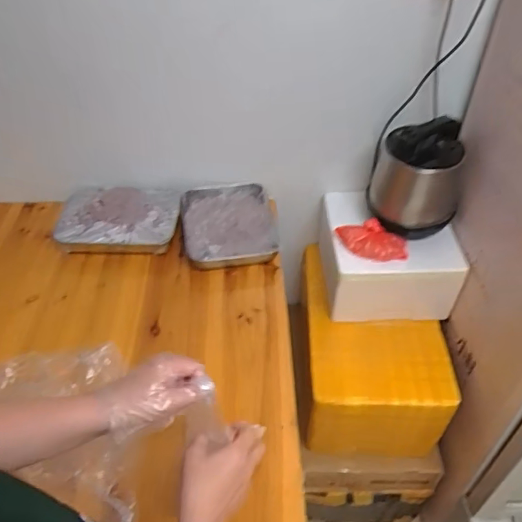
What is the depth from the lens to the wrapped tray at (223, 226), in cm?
110.4
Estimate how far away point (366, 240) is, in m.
1.034
